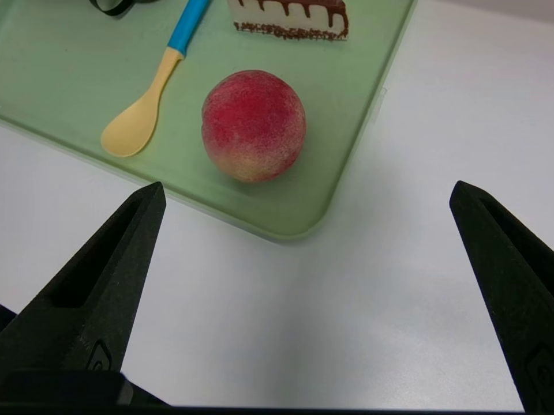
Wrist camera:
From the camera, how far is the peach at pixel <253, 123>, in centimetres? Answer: 22.8
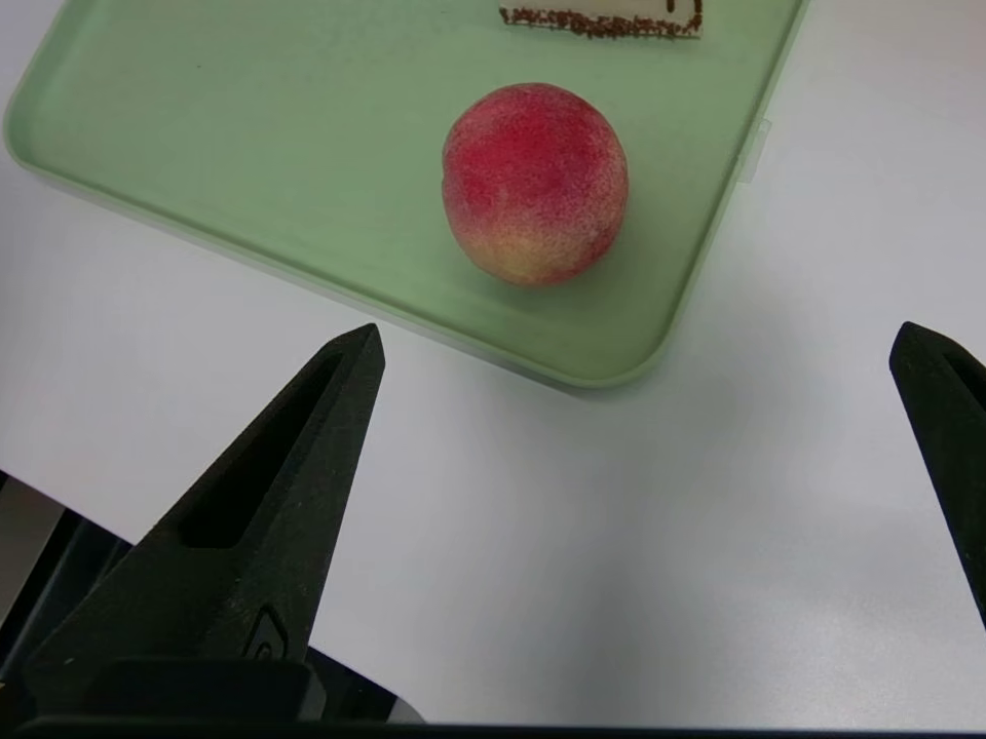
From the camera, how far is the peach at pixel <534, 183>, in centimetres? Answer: 22.8
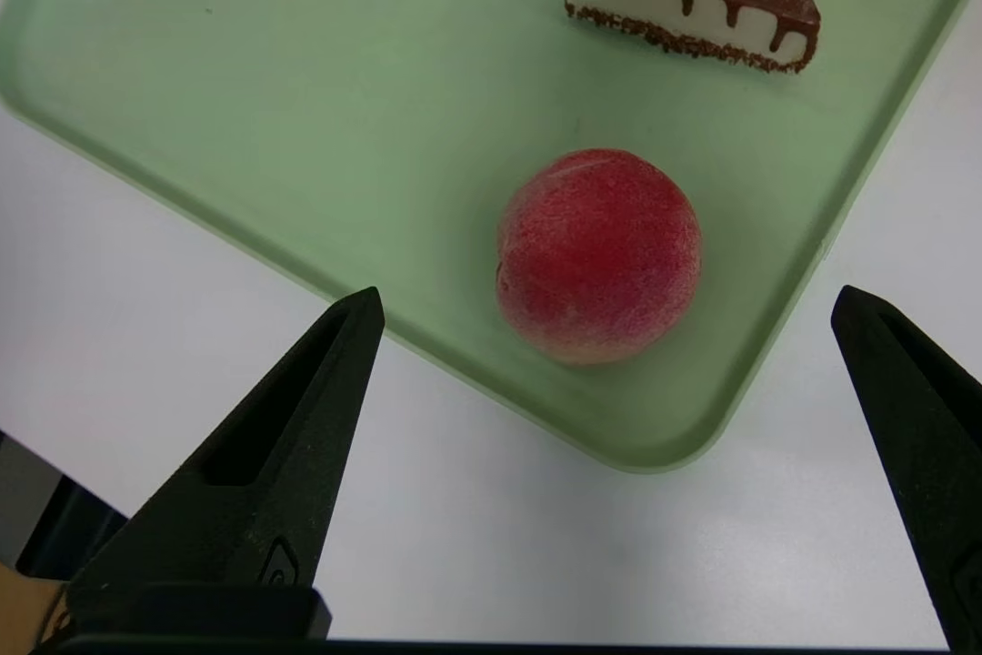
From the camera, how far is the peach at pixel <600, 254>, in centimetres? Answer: 17.0
